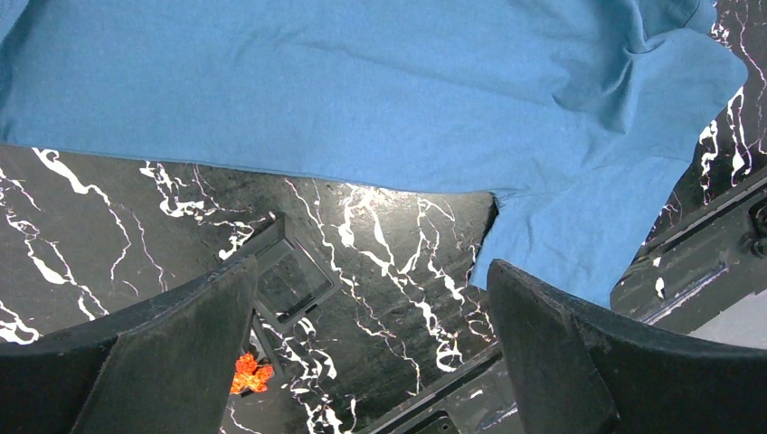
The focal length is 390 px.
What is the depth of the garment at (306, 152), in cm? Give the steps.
Real span ≈ 54.3 cm
Endpoints: (79, 152), (692, 152)
Apparent span = 692 − 79 = 613 px
Distance from the camera = focal length × real span ÷ apparent span = 390 × 54.3 ÷ 613 = 34.5 cm
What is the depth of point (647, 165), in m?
0.39
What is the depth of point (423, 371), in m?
0.39
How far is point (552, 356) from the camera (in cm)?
9.6
